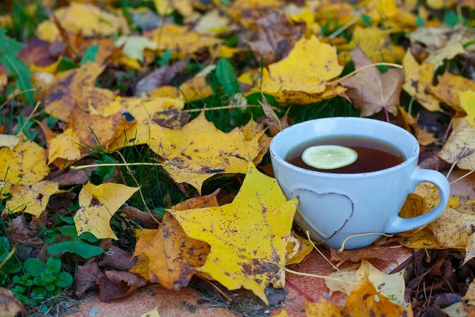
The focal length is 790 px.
**What distance separates the lemon slice at (328, 156) from the camera? Answer in cm.**
56.6 centimetres.

**Is distance camera to the leaf with brown spots at (245, 234) smaller than 20 centimetres? Write 1 for yes and 0 for no.**
0

**Are the camera and the white ceramic cup at (354, 192) less than 100 centimetres apart? Write 1 for yes and 0 for no.**
1

